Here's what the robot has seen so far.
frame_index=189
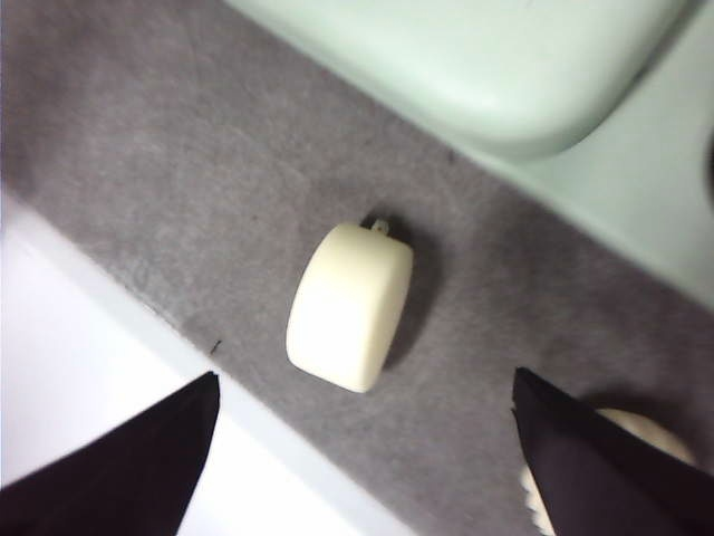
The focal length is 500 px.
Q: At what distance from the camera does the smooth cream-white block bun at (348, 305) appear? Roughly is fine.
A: Around 181 mm.
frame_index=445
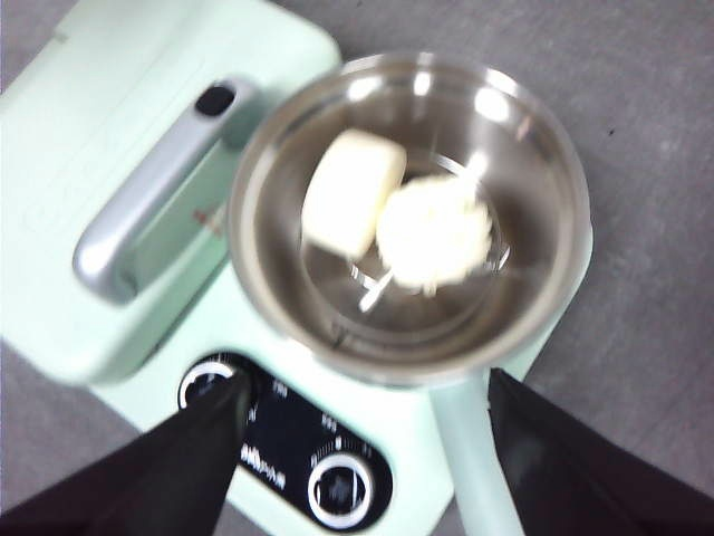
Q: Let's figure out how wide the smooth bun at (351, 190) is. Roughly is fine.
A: Around 37 mm.
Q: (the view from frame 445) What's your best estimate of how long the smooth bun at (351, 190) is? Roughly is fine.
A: Around 61 mm.
